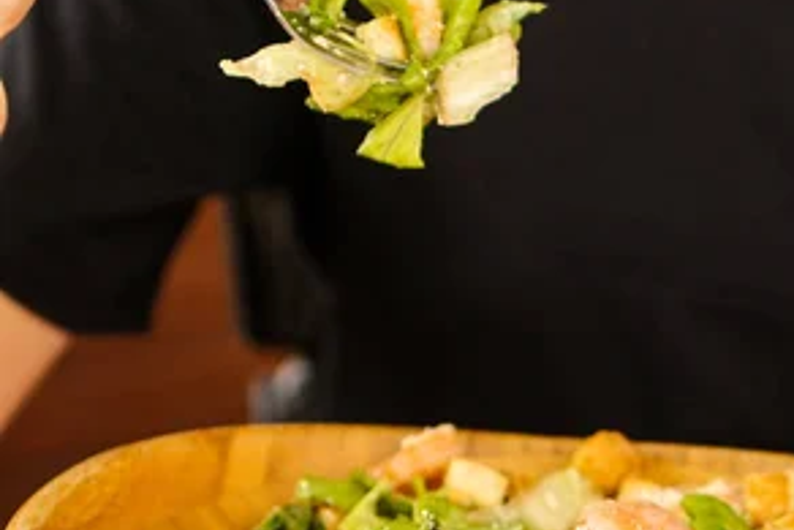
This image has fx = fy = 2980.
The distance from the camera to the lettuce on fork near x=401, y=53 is 920 mm.
